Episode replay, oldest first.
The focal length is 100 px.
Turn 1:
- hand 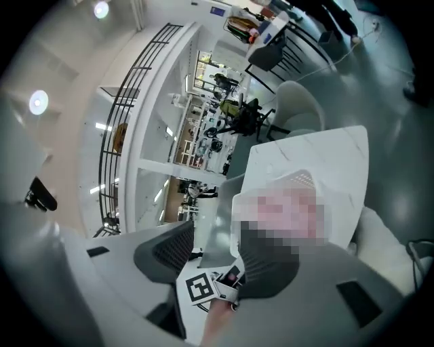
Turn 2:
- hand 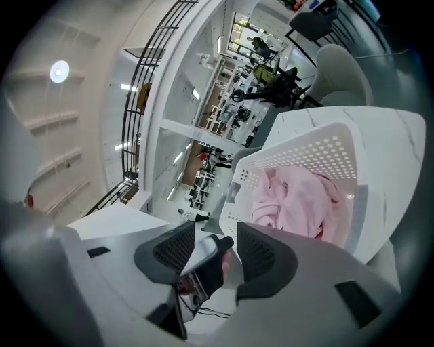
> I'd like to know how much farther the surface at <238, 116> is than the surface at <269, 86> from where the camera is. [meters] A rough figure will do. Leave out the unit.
1.5
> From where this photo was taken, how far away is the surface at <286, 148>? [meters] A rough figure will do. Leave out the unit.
0.2
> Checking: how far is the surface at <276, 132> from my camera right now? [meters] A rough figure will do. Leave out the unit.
0.6
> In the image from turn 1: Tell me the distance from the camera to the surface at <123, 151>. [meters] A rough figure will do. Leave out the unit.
2.0
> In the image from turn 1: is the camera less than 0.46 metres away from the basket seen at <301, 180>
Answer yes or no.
Yes.
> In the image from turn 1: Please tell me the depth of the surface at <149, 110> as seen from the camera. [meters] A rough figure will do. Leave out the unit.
2.1
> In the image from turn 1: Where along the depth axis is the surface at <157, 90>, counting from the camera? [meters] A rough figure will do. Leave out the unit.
2.0
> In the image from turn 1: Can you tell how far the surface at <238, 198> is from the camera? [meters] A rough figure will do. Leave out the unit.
0.5
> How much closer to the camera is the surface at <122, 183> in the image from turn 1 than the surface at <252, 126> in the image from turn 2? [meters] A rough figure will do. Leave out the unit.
0.7
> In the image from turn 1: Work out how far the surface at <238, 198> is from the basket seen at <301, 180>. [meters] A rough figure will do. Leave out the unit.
0.3
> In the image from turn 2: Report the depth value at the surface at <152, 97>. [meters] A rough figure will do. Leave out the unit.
1.9
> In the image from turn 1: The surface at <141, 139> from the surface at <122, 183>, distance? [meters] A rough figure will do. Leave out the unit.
1.2
